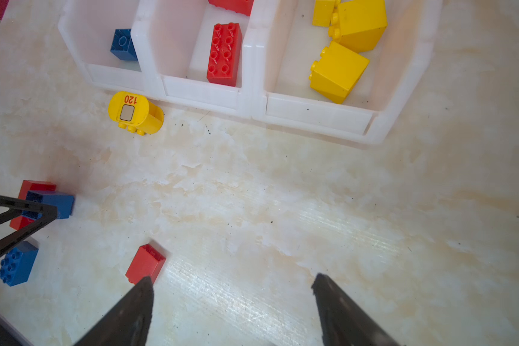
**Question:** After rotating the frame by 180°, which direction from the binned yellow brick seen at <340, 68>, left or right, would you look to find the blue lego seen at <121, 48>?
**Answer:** right

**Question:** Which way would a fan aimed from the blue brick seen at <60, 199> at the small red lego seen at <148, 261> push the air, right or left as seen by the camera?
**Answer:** right

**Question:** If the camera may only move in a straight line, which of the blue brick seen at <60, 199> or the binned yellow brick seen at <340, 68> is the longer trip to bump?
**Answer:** the blue brick

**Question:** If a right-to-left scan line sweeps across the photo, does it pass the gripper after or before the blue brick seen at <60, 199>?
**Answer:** before

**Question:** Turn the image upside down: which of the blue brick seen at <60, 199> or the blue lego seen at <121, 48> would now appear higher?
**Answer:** the blue brick

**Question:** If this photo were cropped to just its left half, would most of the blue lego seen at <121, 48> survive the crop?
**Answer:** yes

